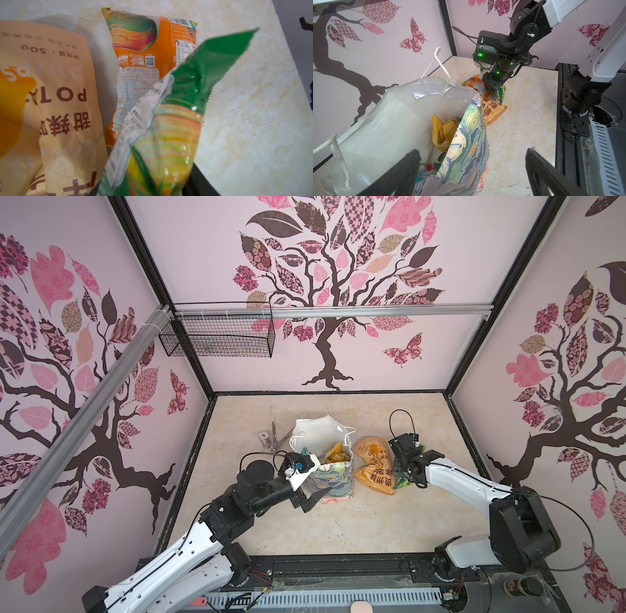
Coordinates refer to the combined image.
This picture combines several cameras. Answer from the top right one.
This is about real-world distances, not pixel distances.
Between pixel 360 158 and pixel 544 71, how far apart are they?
72.4 centimetres

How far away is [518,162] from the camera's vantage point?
12.50 inches

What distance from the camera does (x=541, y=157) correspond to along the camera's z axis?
8.1 centimetres

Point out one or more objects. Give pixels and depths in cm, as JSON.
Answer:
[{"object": "yellow snack packet", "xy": [442, 134], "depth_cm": 27.8}, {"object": "paper bag", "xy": [465, 144], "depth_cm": 14.2}]

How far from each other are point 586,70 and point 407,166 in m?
0.43

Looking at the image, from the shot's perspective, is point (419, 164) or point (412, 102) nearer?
point (419, 164)

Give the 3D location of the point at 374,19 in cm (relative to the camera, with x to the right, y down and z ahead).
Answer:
(-42.4, -29.9, 47.6)

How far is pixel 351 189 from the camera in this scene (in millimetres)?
138

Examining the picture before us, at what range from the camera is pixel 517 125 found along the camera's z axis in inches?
15.58

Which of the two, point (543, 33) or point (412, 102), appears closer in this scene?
point (543, 33)

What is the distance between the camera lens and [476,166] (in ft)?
0.66

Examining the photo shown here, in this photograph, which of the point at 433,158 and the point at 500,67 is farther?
the point at 433,158

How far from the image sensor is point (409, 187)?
0.268ft

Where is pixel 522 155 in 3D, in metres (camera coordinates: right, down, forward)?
(0.154, 0.174, 0.328)

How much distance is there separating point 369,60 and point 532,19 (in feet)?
2.12

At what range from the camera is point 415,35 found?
64.6 centimetres

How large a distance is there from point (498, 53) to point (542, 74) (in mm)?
412

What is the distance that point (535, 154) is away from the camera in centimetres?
8.4
